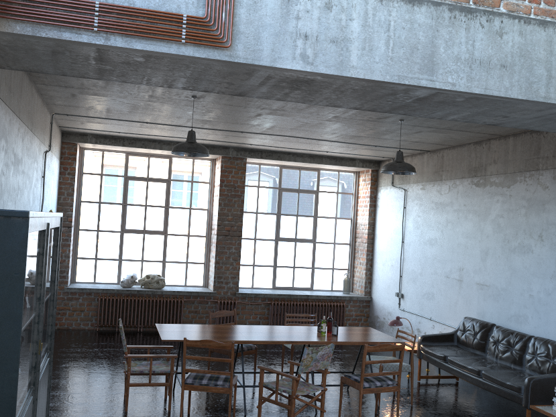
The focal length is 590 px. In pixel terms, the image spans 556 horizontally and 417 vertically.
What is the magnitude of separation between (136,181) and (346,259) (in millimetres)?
5193

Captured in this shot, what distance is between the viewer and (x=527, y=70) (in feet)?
15.8

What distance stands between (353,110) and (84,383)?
17.0 ft

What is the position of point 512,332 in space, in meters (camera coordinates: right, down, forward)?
(3.25, 1.72, 8.30)

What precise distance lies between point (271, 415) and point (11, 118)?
4.47 metres

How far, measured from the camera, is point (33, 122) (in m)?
7.62

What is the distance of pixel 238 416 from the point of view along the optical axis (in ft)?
23.1

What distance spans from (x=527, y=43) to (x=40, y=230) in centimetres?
401

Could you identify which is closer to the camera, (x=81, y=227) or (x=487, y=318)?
(x=487, y=318)

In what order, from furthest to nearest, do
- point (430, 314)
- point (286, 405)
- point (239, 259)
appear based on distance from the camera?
point (239, 259)
point (430, 314)
point (286, 405)

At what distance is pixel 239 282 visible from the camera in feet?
41.5

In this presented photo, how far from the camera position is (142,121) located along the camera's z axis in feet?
32.5

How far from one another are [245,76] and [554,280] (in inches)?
220

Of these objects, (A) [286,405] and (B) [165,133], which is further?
(B) [165,133]

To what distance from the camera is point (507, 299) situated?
29.2ft

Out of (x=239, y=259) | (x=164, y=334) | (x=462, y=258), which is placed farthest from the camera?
(x=239, y=259)

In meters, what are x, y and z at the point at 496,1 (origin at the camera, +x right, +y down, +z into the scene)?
(1.77, -1.68, 4.86)

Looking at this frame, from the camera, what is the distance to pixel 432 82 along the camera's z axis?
4.58m

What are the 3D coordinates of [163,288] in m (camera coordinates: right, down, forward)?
(-2.40, 1.69, 12.47)

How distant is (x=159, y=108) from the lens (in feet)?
28.4

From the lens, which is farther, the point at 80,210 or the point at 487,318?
the point at 80,210

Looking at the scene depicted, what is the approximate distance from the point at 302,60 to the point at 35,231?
220cm

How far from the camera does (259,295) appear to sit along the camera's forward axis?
12.7m
